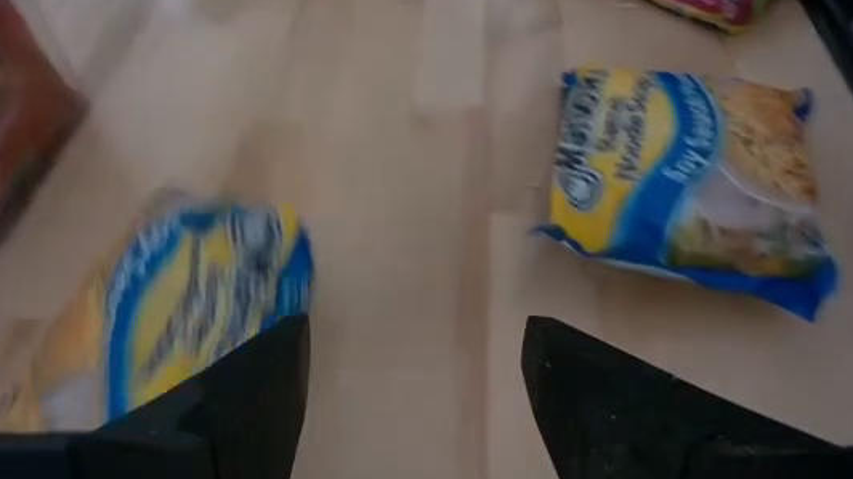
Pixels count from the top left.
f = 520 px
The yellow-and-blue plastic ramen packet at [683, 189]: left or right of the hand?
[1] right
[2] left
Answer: 1
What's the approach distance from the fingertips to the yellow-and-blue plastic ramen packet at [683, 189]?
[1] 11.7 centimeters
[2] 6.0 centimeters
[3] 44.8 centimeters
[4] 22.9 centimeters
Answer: 1
